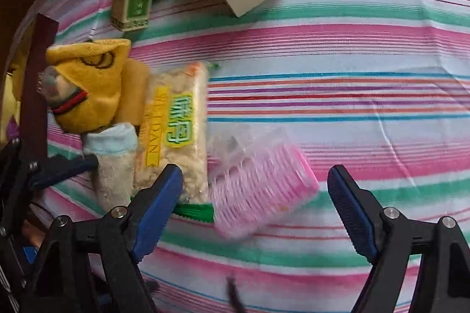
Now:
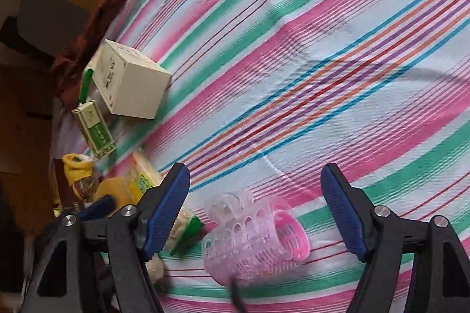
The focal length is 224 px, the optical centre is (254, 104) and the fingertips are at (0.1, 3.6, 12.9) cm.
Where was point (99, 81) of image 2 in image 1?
out of view
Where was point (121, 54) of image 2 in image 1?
out of view
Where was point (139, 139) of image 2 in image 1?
[194, 31]
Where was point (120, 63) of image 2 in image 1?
out of view
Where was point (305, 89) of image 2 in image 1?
[430, 85]
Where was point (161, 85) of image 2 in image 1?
out of view
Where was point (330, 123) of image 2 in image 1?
[437, 122]
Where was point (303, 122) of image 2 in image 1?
[420, 109]
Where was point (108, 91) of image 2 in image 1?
out of view
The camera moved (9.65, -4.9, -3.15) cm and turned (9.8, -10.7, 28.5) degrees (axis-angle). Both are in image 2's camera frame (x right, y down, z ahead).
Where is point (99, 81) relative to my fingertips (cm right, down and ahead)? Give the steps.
Match in image 1: out of view, so can't triangulate
Estimated depth ≈ 21.0 cm
Right of the camera ≈ -17.7 cm
Down from the camera ≈ -2.7 cm
From the fingertips = (right, down, depth) - fingertips = (-17.7, -2.7, 21.0) - (0.1, 3.6, 12.9) = (-17.8, -6.3, 8.1) cm
Is that point where the fingertips would close? no
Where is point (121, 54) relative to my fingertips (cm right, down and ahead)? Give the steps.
Match in image 1: out of view, so can't triangulate
Estimated depth ≈ 19.5 cm
Right of the camera ≈ -13.6 cm
Down from the camera ≈ -5.1 cm
From the fingertips = (right, down, depth) - fingertips = (-13.6, -5.1, 19.5) - (0.1, 3.6, 12.9) = (-13.7, -8.7, 6.6) cm
Is that point where the fingertips would close? no
